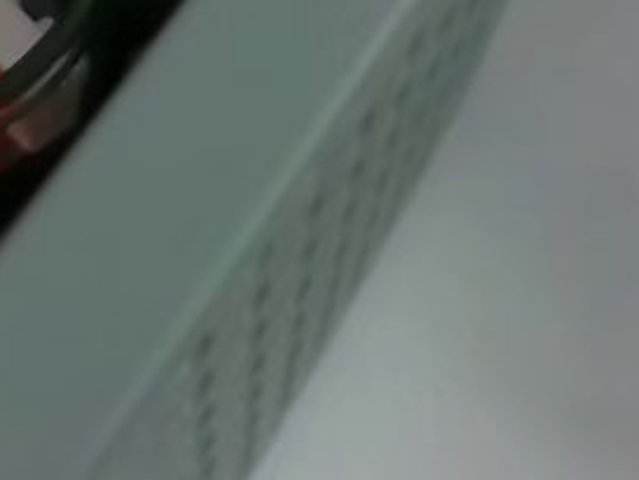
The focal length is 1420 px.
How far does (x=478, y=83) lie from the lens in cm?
25.4

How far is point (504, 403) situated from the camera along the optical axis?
232 millimetres

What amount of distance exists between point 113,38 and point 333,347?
2.42 inches

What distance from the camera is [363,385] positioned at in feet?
0.757

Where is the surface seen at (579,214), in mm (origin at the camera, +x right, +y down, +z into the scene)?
(43, -4, 246)

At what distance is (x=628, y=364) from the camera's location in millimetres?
236

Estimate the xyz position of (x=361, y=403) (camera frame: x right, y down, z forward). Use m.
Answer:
(0.007, 0.026, 0.230)

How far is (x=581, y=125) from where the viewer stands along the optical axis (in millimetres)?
252

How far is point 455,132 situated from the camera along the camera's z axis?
0.819 feet

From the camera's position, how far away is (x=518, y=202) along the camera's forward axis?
24.6cm

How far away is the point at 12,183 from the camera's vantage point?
0.697 feet

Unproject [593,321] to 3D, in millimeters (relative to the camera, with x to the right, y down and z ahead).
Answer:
(44, 13, 238)

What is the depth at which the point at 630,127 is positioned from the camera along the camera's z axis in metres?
0.253
